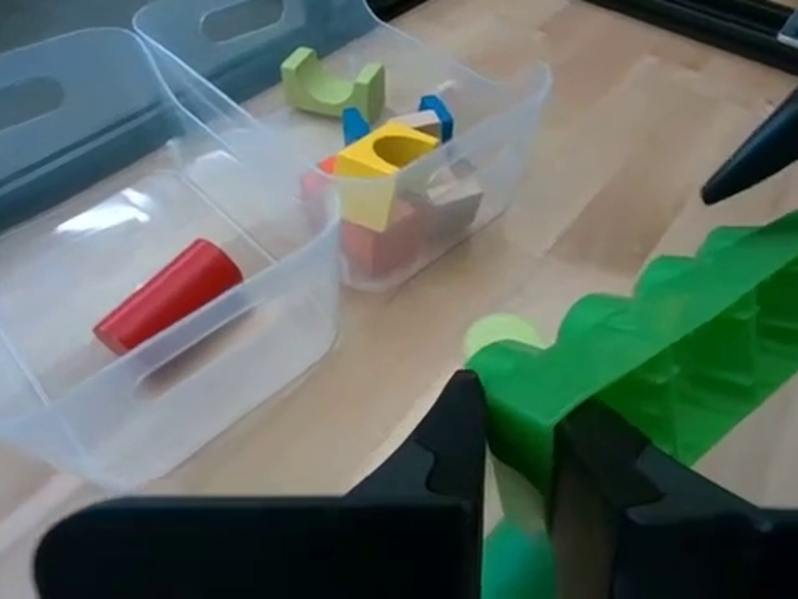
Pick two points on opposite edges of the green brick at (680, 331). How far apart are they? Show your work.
Actual span: about 4.1 cm
Endpoints: (647, 267), (731, 430)
Span in the image = sqrt((731 - 647)^2 + (430 - 267)^2) = 183 px
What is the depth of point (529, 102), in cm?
25.9
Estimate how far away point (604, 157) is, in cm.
36.5
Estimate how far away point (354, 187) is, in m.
0.221
